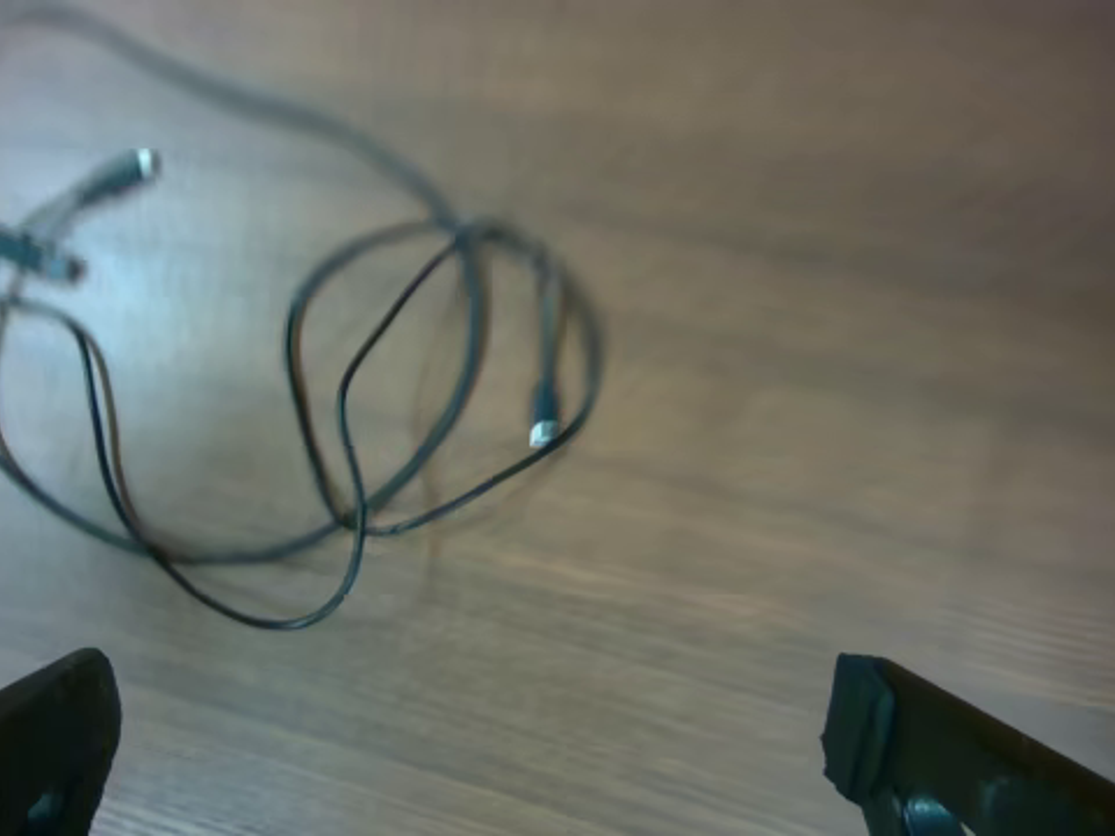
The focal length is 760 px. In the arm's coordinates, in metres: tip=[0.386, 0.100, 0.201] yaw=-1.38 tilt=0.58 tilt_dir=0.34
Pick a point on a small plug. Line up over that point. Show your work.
Small plug: at (547, 398)
Where the gripper would land: (536, 581)
Gap right in the image ≈ 0.004 m
Gap up in the image ≈ 0.076 m
Image right, in the arm's axes = (cos(yaw), sin(yaw)) = (cos(-1.38), sin(-1.38)) = (0.190, -0.982)
Image up, in the arm's axes = (-sin(yaw), cos(yaw)) = (0.982, 0.190)
Move = gap right × image right + gap up × image up = 0.004 × (0.190, -0.982) + 0.076 × (0.982, 0.190) = (0.075, 0.011) m
Target = tip + move = (0.386, 0.100) + (0.075, 0.011) = (0.461, 0.111) m
Length of the move = √(0.075² + 0.011²) = 0.076 m
Already lined up (within 0.02 m)? 0.076 ≥ 0.02, so no
